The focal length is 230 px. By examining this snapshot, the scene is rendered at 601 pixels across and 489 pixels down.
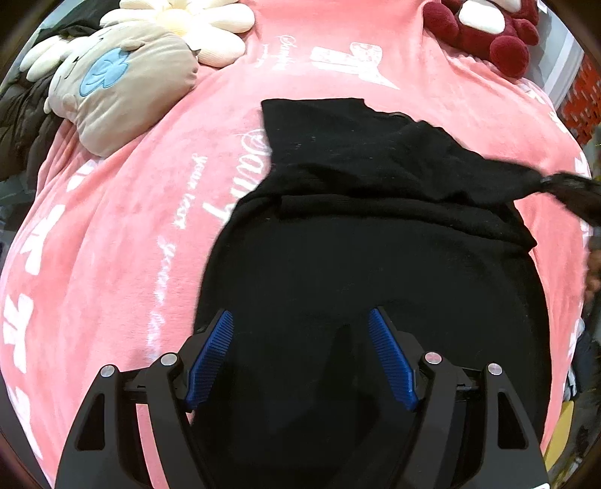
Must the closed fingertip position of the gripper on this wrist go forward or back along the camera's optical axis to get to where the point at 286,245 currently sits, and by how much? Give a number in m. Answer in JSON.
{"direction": "forward", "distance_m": 0.030}

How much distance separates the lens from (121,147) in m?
0.266

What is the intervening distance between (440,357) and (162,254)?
19.2 cm

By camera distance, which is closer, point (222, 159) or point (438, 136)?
point (222, 159)

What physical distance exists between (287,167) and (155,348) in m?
0.175

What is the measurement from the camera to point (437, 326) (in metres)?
0.144

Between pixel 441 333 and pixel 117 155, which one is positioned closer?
pixel 441 333

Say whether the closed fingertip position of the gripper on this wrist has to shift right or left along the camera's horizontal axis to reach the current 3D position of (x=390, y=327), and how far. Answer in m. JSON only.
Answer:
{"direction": "right", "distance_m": 0.038}

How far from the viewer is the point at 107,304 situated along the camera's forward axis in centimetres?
14.2

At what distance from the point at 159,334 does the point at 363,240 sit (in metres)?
0.164

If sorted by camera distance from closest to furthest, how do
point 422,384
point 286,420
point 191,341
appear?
point 422,384 < point 191,341 < point 286,420

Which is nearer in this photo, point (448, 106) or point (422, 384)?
point (422, 384)

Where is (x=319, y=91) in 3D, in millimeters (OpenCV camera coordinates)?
(26, -270, 324)

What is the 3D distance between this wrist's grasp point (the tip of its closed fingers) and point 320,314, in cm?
1.5

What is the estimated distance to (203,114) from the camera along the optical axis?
0.271 meters

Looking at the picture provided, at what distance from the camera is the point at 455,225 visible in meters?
0.188

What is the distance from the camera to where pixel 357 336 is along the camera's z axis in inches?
5.37

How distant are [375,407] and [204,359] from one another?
0.107m

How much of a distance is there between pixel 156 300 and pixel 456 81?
2.775 ft

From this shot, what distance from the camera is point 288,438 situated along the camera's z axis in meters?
0.103

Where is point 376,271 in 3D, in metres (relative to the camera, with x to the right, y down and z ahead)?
(0.051, 0.013, 0.159)

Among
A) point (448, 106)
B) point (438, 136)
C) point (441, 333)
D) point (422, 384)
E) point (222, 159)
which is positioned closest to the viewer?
point (422, 384)

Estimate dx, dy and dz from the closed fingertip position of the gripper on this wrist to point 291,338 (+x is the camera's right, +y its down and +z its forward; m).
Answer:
(-0.007, 0.016, 0.001)

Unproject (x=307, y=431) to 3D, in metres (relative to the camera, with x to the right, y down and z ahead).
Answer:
(0.002, 0.104, 0.106)

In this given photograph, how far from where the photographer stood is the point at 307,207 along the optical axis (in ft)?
0.571

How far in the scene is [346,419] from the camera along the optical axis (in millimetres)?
111

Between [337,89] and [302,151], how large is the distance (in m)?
0.254
